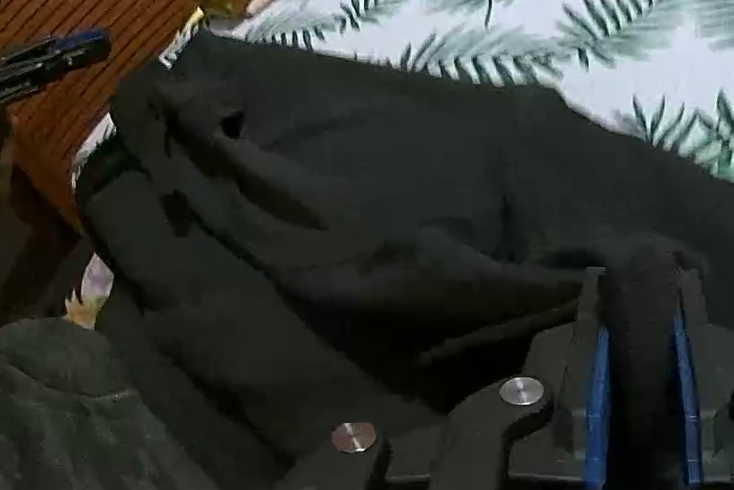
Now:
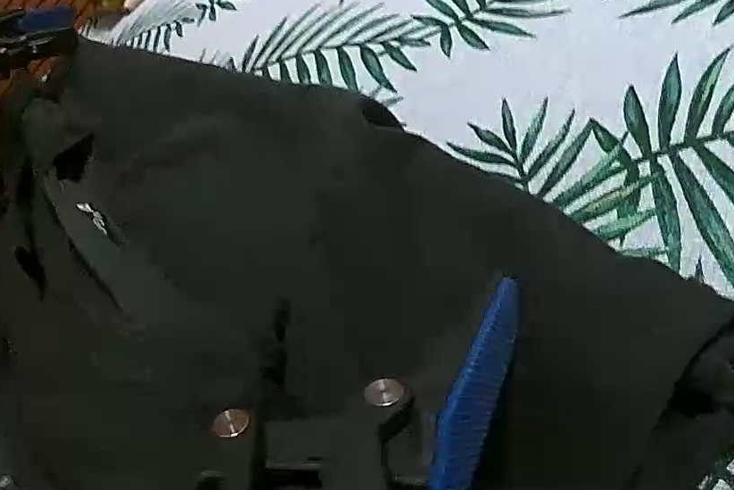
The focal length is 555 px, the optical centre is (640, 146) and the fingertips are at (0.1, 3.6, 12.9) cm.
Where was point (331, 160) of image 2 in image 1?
[526, 121]
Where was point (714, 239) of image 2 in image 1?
out of view
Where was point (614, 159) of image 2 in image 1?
[713, 135]
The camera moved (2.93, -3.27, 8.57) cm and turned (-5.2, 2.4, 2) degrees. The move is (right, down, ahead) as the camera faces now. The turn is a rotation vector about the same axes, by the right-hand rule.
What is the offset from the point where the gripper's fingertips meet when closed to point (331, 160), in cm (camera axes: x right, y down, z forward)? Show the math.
Match in image 1: (526, 121)
Lens distortion: too large to triangulate
Depth ≈ 15.5 cm
Right of the camera ≈ -9.7 cm
Down from the camera ≈ 0.4 cm
Offset = (right, down, depth) − fingertips = (-9.7, 0.4, 15.5) − (0.1, 3.6, 12.9) = (-9.8, -3.2, 2.6) cm
Would closing now pinch that exact spot? no
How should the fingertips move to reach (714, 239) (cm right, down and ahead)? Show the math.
Match in image 1: out of view, so can't triangulate
Depth ≈ 14.8 cm
Right of the camera = (x − centre x) × depth ÷ focal length = (714 − 640) × 14.8 ÷ 555 = 2.0 cm
Down from the camera = (y − centre y) × depth ÷ focal length = (239 − 146) × 14.8 ÷ 555 = 2.5 cm
Offset = (right, down, depth) − fingertips = (2.0, 2.5, 14.8) − (0.1, 3.6, 12.9) = (1.9, -1.1, 1.9) cm
Would closing now pinch that exact spot? no
